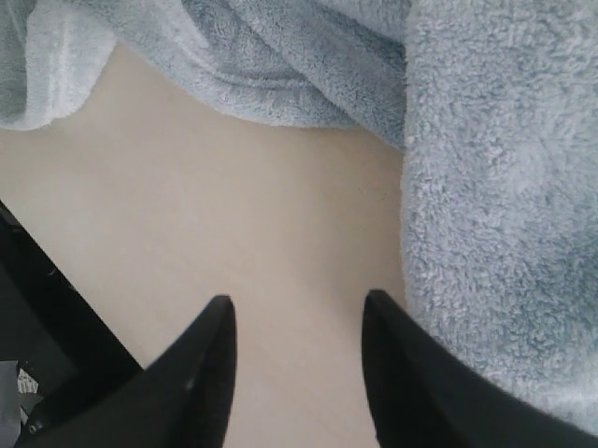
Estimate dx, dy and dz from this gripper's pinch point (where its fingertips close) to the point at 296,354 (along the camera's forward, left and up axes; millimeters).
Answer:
(137, 0, -52)

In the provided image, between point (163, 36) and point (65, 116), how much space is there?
114mm

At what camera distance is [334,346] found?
24.5 centimetres

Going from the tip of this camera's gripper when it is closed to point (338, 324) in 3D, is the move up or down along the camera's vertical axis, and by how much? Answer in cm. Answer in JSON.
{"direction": "down", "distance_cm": 3.1}

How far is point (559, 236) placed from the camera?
0.164m

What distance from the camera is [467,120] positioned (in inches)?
6.40

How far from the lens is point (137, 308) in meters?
0.312

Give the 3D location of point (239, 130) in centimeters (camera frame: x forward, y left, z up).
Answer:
(25.6, 3.2, 4.1)

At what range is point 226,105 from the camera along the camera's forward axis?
0.251 meters

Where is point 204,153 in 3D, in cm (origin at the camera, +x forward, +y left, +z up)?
(27.0, 5.5, 3.0)

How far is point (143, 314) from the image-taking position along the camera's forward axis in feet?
1.018

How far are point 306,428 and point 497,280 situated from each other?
14.7cm

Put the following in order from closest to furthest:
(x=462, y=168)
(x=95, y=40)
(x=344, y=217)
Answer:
(x=462, y=168) → (x=344, y=217) → (x=95, y=40)

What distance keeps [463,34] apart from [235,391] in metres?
0.230

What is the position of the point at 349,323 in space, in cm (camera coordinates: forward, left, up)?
(23.9, -2.7, -6.2)

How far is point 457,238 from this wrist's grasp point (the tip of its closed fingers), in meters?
0.083

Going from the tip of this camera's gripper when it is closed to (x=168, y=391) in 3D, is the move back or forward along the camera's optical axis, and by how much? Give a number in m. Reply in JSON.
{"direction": "back", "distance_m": 0.047}

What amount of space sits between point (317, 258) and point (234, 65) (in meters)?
0.112

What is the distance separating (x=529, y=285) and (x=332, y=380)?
122 mm

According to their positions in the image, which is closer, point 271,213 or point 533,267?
point 533,267

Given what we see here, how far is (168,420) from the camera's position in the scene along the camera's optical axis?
0.064m

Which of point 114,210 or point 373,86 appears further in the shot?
point 114,210

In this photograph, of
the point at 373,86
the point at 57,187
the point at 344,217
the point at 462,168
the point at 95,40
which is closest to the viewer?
the point at 462,168

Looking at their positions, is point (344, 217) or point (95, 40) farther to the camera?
point (95, 40)

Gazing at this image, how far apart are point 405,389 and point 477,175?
109mm

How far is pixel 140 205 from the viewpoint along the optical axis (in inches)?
11.76

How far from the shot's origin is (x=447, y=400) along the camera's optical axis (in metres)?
0.071
